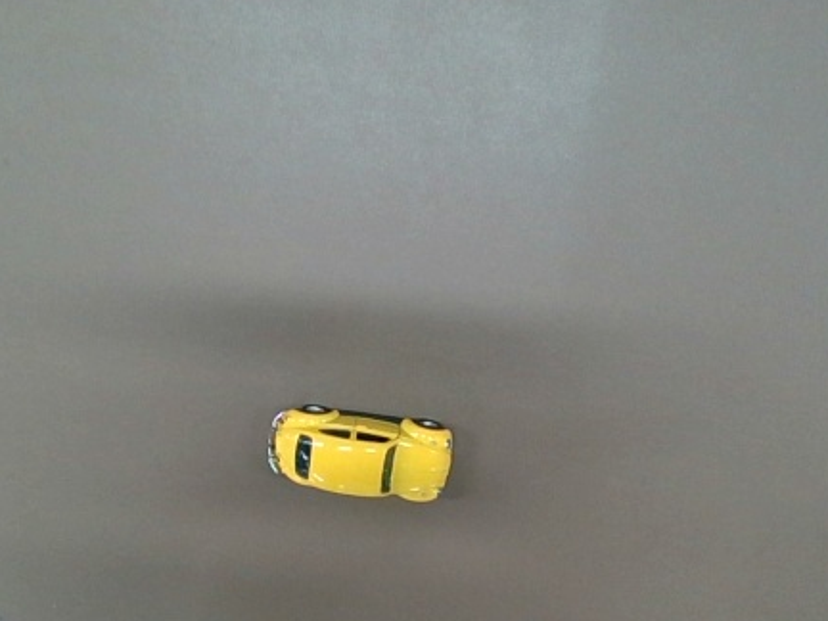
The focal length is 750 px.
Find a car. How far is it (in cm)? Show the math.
Location: (359, 451)
Edges: (271, 442), (450, 466)
Size in pixels = sqrt((450 - 271)**2 + (466 - 442)**2) = 181 px
Real size ~ 10.6 cm
Depth = focal length * real size / size in pixels = 750 * 10.6 / 181 = 43.9 cm
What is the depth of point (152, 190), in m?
0.416
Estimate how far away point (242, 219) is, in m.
0.419
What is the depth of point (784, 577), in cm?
47.1
